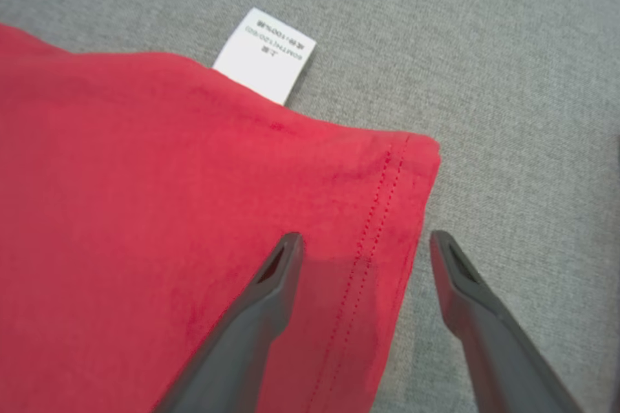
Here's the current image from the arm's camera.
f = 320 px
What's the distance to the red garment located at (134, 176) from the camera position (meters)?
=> ~0.103 m
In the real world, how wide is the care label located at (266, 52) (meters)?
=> ~0.026 m
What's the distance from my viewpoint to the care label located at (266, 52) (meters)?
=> ~0.114 m
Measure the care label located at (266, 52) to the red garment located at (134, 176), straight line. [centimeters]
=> ~6.2 cm
